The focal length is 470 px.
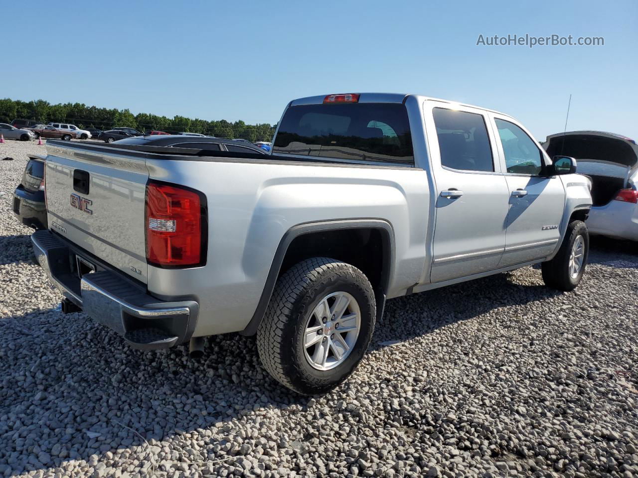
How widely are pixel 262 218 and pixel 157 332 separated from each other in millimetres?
776

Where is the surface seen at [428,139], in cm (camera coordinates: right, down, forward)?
(83, -76, 353)

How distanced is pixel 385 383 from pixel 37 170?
15.3ft

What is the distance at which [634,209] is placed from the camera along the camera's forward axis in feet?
24.3

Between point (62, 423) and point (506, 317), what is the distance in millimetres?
3848

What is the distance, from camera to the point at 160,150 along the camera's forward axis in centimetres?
262

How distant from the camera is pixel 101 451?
2375 millimetres

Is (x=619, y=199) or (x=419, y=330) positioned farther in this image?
(x=619, y=199)

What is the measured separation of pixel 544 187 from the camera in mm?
4727

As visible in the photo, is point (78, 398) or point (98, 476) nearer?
point (98, 476)

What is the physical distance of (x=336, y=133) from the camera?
4.12 metres

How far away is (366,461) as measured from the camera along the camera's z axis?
2.41 metres

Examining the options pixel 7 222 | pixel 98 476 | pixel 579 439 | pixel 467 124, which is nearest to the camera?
pixel 98 476

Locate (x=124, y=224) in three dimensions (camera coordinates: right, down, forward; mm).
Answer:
(-1028, -78, 2463)

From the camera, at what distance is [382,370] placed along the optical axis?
339 centimetres

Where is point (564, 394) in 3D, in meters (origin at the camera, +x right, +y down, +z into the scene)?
(1.68, 1.06, 3.19)

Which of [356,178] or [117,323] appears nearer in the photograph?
[117,323]

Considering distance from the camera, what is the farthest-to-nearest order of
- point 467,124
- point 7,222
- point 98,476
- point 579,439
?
point 7,222, point 467,124, point 579,439, point 98,476

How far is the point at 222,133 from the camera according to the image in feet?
149

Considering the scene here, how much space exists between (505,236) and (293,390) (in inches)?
98.3

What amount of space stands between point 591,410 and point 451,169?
192 centimetres

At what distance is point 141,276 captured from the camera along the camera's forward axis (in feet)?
7.85

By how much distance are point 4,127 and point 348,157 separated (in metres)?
38.2
